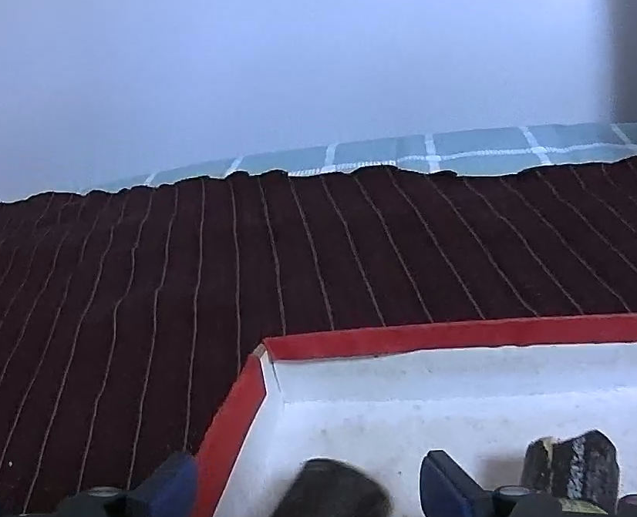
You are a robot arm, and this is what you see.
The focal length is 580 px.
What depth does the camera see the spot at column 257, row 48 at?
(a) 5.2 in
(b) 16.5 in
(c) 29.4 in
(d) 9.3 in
c
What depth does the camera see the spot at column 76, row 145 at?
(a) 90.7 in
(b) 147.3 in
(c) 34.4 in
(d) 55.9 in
c
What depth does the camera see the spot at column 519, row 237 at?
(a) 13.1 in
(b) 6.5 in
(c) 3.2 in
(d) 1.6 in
a
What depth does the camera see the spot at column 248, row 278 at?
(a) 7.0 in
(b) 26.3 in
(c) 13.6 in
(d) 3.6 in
c
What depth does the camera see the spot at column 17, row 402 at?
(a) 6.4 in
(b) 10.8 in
b
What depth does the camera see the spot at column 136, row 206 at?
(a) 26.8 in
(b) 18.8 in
b
